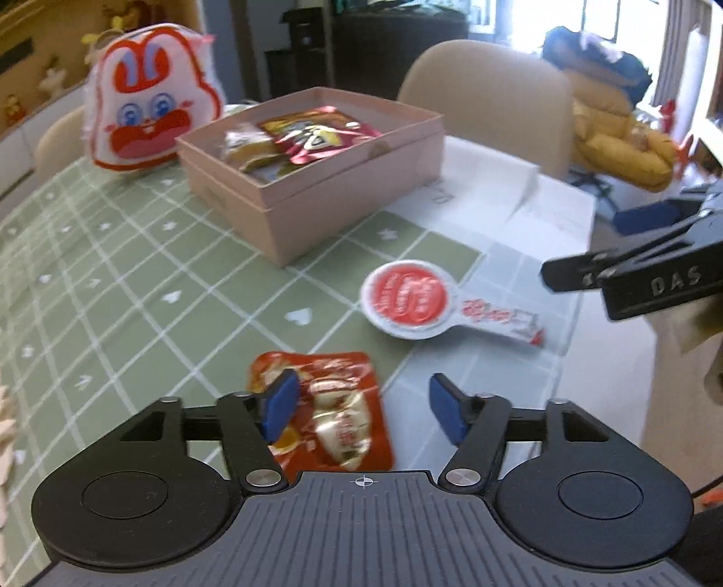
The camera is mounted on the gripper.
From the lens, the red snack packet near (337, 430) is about 0.150 metres away.
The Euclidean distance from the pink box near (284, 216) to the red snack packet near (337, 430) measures 0.142 metres.
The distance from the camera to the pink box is 0.220 metres.
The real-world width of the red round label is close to 0.046 metres.
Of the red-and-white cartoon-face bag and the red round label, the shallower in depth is the red round label.
